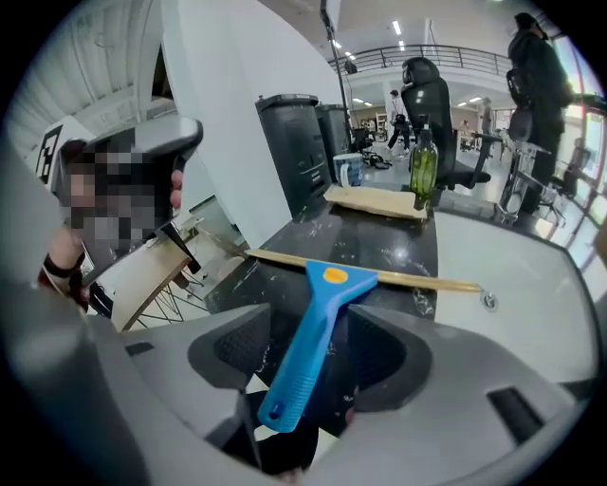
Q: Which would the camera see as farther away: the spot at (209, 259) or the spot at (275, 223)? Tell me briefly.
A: the spot at (209, 259)
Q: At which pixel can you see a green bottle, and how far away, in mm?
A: (423, 162), 238mm
